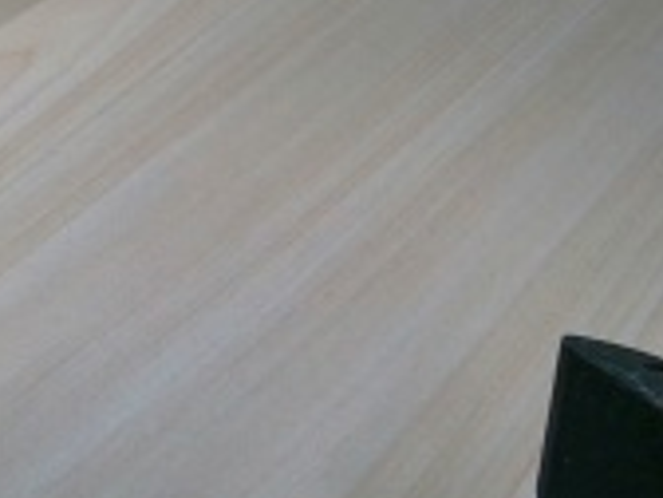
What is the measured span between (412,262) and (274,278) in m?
0.030

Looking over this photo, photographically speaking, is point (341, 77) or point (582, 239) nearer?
point (582, 239)

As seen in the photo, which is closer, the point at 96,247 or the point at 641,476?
the point at 641,476

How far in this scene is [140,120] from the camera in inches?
7.98

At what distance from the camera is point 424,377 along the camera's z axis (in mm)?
170

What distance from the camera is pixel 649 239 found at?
19.9 centimetres

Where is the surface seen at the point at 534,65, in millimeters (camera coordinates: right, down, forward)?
(49, -45, 231)

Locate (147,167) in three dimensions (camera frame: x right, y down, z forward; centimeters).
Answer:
(-4.2, -1.8, 19.4)

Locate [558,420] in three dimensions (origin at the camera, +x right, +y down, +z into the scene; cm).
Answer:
(2.5, 2.0, 10.2)

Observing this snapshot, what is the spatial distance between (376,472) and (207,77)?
0.109m

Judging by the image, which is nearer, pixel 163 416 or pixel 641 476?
pixel 641 476

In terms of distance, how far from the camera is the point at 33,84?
0.676 ft

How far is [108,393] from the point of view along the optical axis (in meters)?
0.158

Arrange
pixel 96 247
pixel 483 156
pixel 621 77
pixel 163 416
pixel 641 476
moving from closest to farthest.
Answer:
pixel 641 476, pixel 163 416, pixel 96 247, pixel 483 156, pixel 621 77

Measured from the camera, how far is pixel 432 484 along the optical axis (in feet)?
0.512

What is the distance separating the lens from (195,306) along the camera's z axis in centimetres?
17.3

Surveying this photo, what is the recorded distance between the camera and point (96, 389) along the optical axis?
0.518 ft

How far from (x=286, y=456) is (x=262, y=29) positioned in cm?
12.0

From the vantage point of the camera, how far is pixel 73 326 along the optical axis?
0.166 m

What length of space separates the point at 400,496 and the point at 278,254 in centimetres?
5.7

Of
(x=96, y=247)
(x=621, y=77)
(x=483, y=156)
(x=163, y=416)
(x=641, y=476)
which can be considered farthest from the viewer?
(x=621, y=77)

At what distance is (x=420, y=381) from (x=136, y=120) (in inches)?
3.58

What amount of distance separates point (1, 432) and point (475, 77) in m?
0.143
